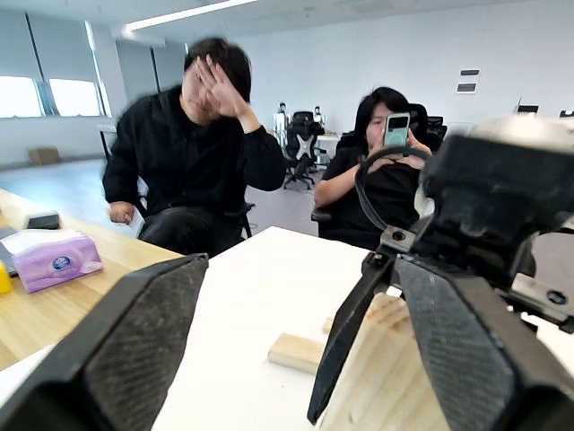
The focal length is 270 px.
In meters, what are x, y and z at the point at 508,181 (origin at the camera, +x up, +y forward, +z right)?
(0.021, 0.106, 0.083)

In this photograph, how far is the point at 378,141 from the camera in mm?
994

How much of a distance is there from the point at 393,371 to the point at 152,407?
11.3 centimetres

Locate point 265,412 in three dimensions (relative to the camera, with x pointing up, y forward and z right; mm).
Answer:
(-169, 260, -29)

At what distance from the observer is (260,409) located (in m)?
0.26

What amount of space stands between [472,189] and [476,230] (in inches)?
0.77

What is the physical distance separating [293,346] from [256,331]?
0.05 meters

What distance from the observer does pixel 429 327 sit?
2.95 inches

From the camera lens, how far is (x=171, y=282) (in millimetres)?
74

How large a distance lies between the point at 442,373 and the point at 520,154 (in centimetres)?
8.9

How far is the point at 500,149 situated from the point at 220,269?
1.385 feet

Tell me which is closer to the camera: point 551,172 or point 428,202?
point 551,172

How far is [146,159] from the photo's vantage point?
2.919 ft

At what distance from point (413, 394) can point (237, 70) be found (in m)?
0.91

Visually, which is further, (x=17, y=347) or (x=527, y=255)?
(x=17, y=347)

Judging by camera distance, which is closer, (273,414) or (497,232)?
(497,232)

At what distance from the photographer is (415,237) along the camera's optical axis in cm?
15.0

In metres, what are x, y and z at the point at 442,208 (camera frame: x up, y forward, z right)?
(0.012, 0.126, 0.068)

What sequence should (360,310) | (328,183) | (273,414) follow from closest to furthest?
1. (360,310)
2. (273,414)
3. (328,183)

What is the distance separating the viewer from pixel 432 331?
7.3cm

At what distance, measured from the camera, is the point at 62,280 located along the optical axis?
1.322 feet

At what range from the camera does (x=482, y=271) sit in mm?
132

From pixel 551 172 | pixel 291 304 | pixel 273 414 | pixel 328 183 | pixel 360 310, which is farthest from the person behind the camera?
pixel 328 183
